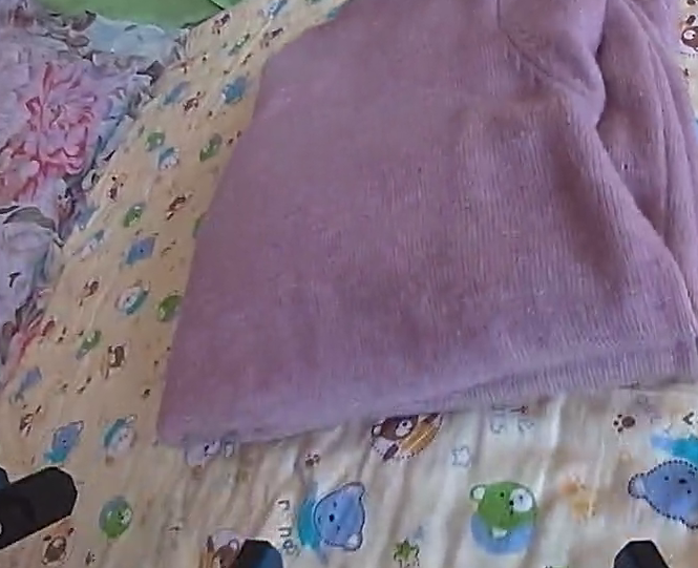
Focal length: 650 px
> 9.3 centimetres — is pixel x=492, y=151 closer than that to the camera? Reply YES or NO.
NO
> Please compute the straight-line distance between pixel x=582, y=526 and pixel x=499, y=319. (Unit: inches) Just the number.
2.9
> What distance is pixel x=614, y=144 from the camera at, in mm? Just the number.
223
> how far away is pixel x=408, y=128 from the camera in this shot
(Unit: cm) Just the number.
26.9
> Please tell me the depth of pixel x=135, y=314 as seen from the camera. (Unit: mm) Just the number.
433
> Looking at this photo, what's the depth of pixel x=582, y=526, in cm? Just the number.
18.7
